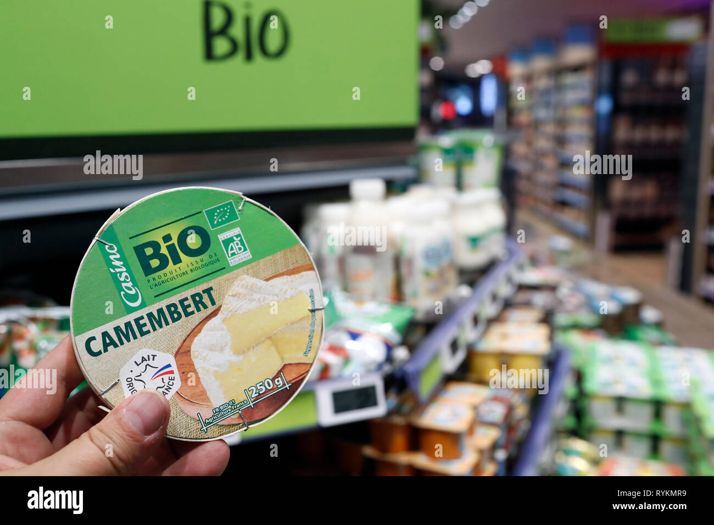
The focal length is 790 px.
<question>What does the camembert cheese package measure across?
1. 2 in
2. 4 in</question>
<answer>2</answer>
